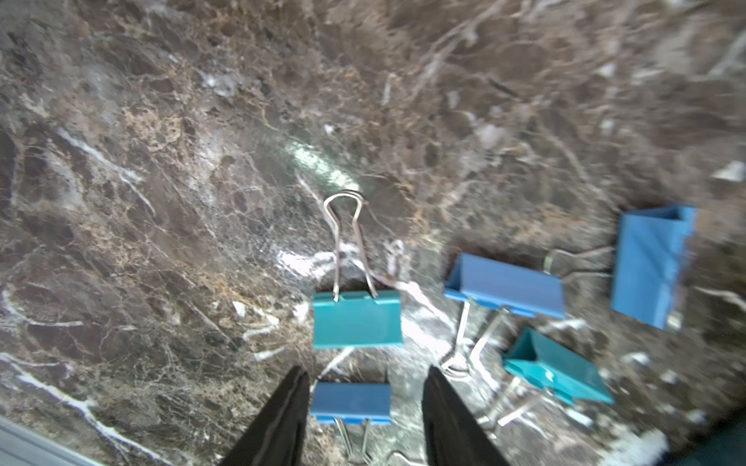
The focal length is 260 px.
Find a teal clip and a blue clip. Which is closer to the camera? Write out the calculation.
Teal clip: at (358, 317), depth ≈ 14.5 cm
Blue clip: at (654, 230), depth ≈ 11.8 cm
Comparison: 11.8 < 14.5
Closer to the camera: blue clip
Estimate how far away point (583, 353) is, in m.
0.155
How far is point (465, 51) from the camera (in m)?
0.114
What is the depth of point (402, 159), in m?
0.129
